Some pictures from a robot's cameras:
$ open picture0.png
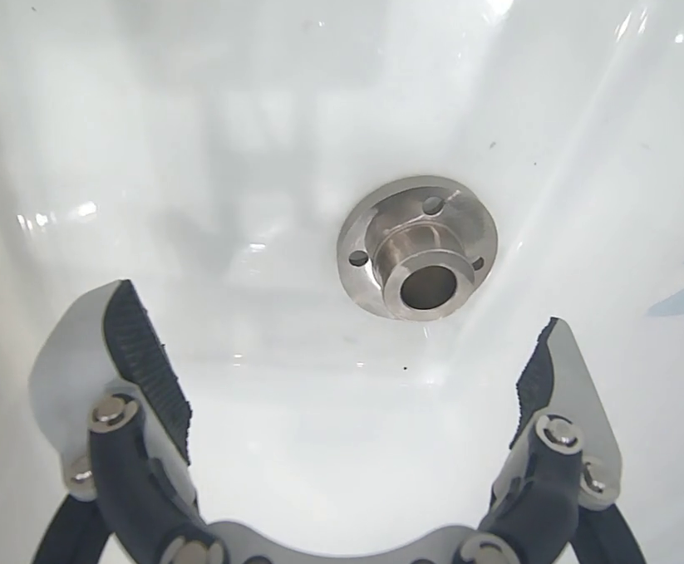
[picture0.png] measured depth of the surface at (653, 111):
125 mm
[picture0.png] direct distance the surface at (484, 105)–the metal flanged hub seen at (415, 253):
48 mm
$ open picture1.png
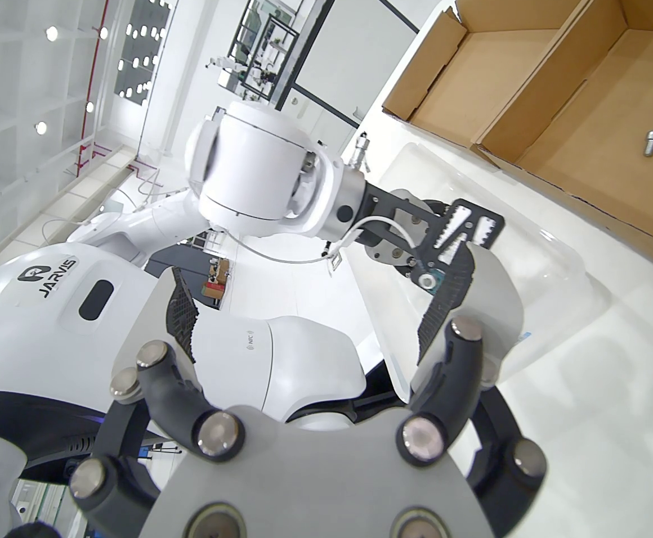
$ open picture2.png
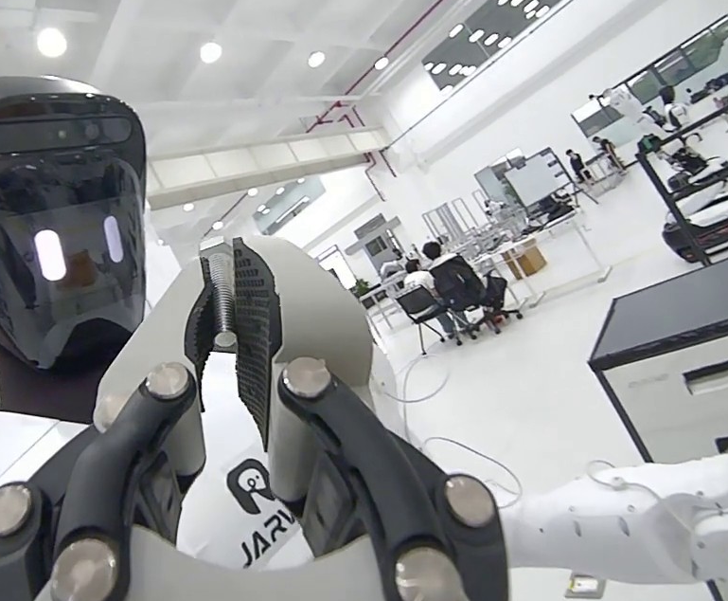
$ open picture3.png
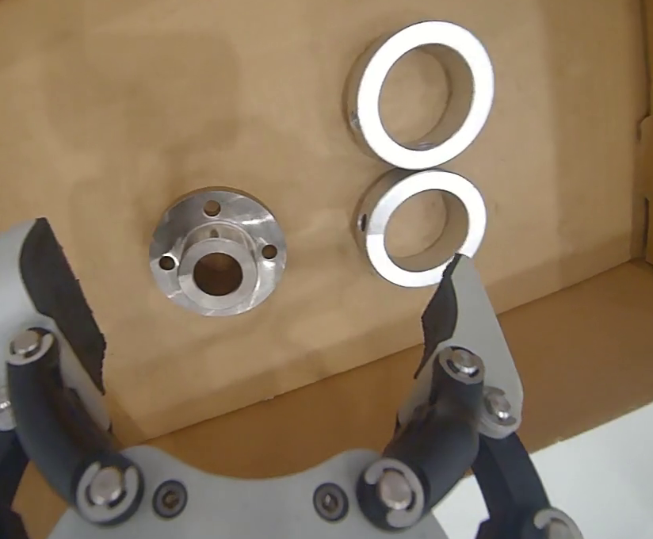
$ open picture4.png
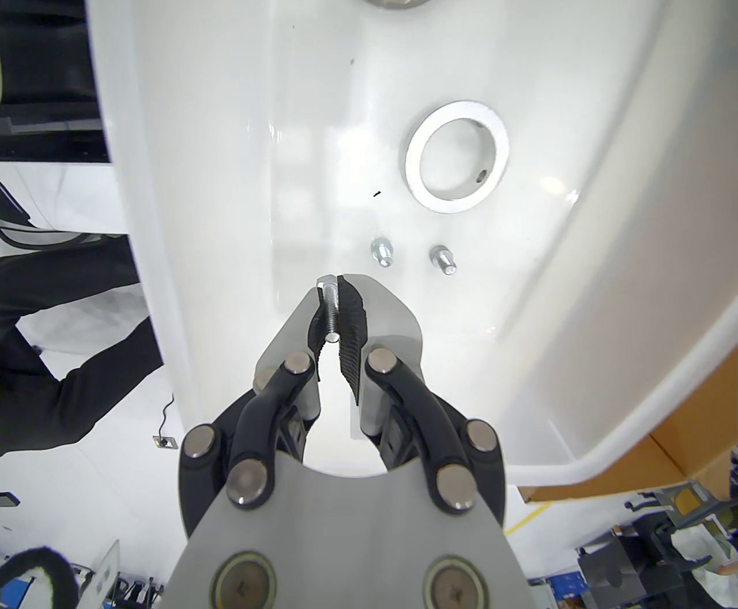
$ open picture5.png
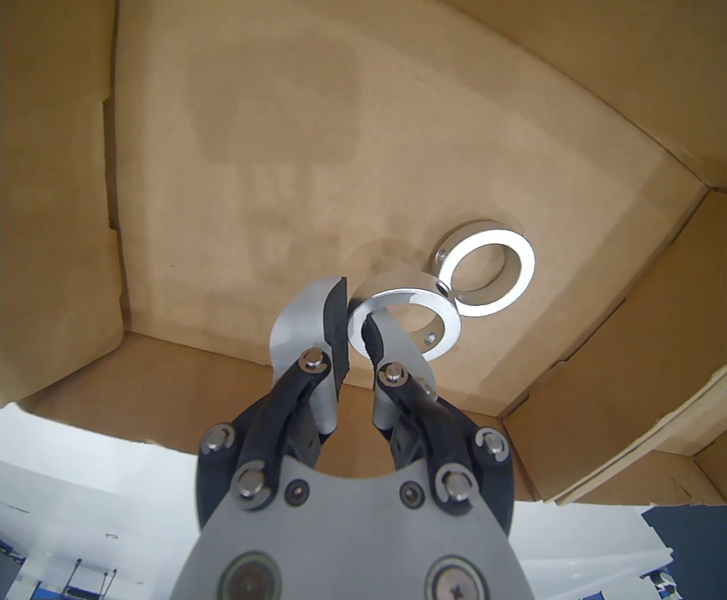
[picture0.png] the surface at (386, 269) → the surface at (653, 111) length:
100 mm
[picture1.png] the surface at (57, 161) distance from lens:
4583 mm
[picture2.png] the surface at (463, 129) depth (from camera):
7328 mm
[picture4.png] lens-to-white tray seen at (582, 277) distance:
183 mm
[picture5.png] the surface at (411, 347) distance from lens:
109 mm
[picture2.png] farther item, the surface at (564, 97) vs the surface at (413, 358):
the surface at (564, 97)
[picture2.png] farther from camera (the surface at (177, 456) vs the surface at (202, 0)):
the surface at (202, 0)
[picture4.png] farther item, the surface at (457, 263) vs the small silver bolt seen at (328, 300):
the surface at (457, 263)
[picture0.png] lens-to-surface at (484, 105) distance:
119 mm
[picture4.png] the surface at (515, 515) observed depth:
2372 mm
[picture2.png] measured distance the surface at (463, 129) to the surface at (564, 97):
1461 mm
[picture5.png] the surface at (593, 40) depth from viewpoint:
81 mm
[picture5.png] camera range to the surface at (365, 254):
144 mm
